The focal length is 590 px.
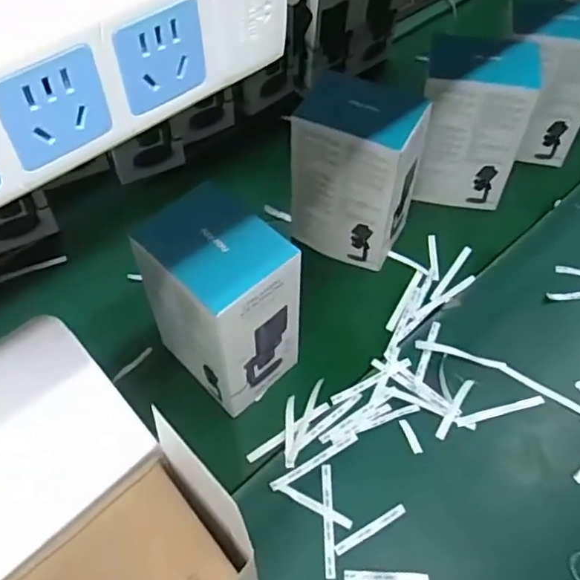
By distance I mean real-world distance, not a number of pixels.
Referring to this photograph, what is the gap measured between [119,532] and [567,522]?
0.49 metres

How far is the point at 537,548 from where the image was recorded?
641mm

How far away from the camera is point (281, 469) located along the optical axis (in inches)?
27.04

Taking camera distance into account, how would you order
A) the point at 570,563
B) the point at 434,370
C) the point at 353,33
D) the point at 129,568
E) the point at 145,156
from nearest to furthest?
1. the point at 129,568
2. the point at 570,563
3. the point at 434,370
4. the point at 145,156
5. the point at 353,33

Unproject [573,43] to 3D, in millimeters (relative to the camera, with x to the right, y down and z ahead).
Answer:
(407, -354, 833)

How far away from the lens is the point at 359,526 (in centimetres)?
65.4

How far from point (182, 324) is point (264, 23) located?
1.540ft

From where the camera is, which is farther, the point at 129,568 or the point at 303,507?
the point at 303,507

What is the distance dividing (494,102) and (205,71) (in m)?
0.67

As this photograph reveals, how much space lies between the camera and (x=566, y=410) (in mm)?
732

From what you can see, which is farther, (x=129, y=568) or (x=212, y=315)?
(x=212, y=315)

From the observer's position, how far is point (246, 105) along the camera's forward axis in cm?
107.7

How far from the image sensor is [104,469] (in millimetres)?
451

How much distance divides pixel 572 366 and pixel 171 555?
0.57m

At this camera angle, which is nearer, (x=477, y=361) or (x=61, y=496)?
(x=61, y=496)

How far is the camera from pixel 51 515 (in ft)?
1.42

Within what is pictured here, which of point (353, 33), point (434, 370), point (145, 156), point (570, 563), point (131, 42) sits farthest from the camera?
point (353, 33)

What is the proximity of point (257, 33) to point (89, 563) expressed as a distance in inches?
15.10

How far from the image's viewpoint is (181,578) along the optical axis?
1.407 ft

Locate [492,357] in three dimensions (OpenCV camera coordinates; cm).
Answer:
(26.7, 8.8, 77.9)

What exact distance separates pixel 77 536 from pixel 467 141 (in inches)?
28.14

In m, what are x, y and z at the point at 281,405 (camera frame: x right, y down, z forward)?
(-0.010, 0.144, 0.740)

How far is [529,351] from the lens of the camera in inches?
30.88
